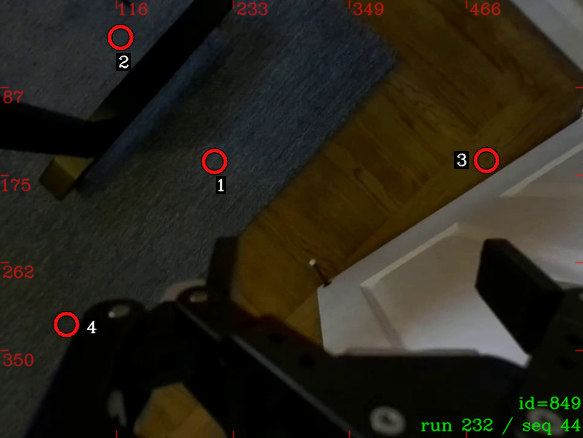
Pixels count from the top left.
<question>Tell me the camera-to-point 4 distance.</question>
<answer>135 cm.</answer>
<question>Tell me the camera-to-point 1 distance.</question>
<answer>128 cm.</answer>
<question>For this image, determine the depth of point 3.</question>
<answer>127 cm.</answer>
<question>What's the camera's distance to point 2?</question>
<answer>126 cm.</answer>
